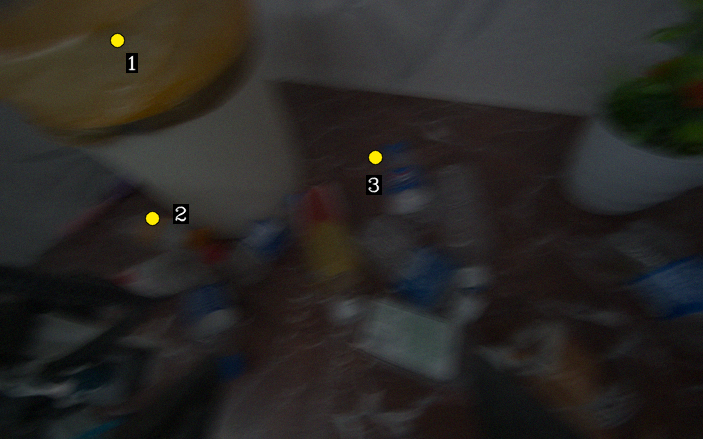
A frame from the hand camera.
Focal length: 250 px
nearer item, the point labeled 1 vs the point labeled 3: The point labeled 1
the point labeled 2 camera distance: 16.4 inches
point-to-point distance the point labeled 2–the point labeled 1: 12.2 inches
